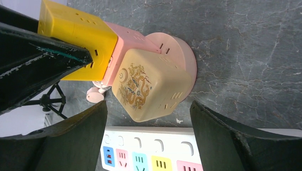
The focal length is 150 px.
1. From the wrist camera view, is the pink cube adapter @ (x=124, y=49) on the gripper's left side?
Yes
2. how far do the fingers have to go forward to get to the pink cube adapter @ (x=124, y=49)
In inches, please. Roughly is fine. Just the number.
2
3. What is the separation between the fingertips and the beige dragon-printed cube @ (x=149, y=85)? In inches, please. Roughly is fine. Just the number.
1
